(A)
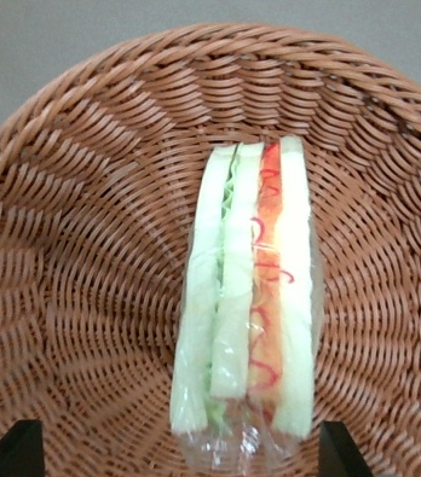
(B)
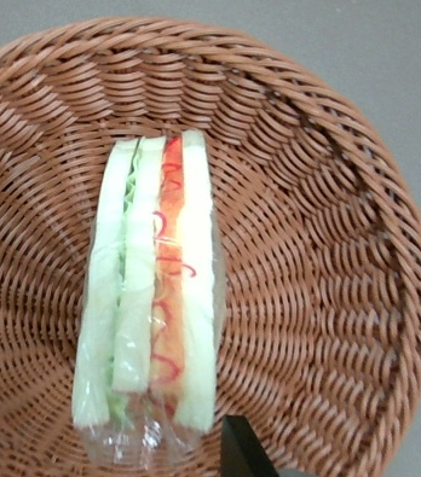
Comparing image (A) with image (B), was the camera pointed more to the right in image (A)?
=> No.
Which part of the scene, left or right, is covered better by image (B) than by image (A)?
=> Right.
